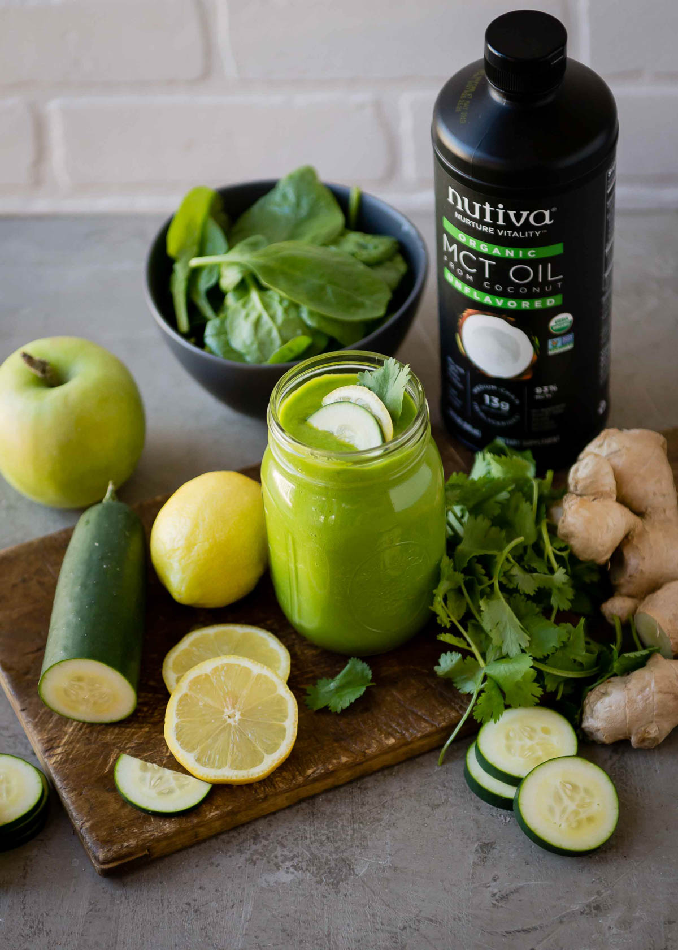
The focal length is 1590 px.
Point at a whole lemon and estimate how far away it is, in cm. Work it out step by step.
Location: (211, 540)
Edges: (191, 606), (231, 472)
Size in the image = sqrt((231 - 191)^2 + (606 - 472)^2) = 140 px
Actual size: about 6.5 cm
Depth = focal length * actual size / size in the image = 1590 * 6.5 / 140 = 73.8 cm
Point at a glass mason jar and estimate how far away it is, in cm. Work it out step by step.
Location: (352, 525)
Edges: (338, 353), (364, 652)
Size in the image = sqrt((364 - 338)^2 + (652 - 353)^2) = 300 px
Actual size: about 13.2 cm
Depth = focal length * actual size / size in the image = 1590 * 13.2 / 300 = 70.0 cm
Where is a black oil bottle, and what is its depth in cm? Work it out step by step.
Location: (523, 242)
Edges: (523, 11), (542, 462)
Size in the image = sqrt((542 - 523)^2 + (462 - 11)^2) = 451 px
Actual size: about 20.8 cm
Depth = focal length * actual size / size in the image = 1590 * 20.8 / 451 = 73.3 cm
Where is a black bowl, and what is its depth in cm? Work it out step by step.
Location: (266, 376)
Edges: (169, 344), (425, 247)
Size in the image = sqrt((425 - 169)^2 + (344 - 247)^2) = 274 px
Actual size: about 14.3 cm
Depth = focal length * actual size / size in the image = 1590 * 14.3 / 274 = 83.0 cm
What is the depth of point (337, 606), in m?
0.714
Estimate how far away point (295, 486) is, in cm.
69.2
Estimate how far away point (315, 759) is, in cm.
70.0
